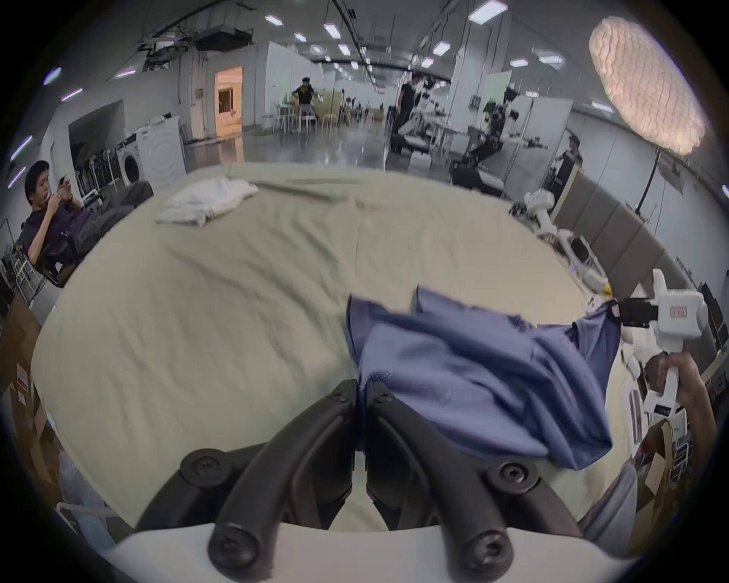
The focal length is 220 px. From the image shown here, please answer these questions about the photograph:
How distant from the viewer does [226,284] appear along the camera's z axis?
0.970 ft

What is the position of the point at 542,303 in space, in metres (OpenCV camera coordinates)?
(0.406, 0.025, 0.385)

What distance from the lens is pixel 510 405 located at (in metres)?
0.203

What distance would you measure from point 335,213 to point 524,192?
3.048 meters

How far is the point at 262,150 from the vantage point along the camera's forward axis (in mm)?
2828

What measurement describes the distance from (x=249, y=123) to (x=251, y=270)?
694.1cm

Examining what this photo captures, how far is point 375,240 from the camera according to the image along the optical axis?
0.425 meters

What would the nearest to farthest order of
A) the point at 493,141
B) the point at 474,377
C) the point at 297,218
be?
the point at 474,377, the point at 297,218, the point at 493,141

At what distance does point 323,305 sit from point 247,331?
0.363 feet

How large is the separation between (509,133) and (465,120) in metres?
3.077

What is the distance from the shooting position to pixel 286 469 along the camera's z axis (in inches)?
1.78

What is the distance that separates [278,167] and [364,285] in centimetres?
71.3

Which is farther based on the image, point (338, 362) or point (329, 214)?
point (329, 214)

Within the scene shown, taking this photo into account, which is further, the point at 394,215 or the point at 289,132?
the point at 289,132

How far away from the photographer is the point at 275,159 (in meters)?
2.429

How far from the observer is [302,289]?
1.025ft

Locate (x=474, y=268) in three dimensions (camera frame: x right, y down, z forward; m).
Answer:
(0.234, -0.052, 0.420)

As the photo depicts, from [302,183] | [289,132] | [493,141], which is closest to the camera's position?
[302,183]

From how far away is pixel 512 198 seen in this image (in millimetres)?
2513

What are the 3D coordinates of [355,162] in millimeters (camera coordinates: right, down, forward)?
(-130, -1719, 2510)

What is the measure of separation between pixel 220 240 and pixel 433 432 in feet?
1.537

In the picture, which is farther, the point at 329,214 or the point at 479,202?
the point at 479,202

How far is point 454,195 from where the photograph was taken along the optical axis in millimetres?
736
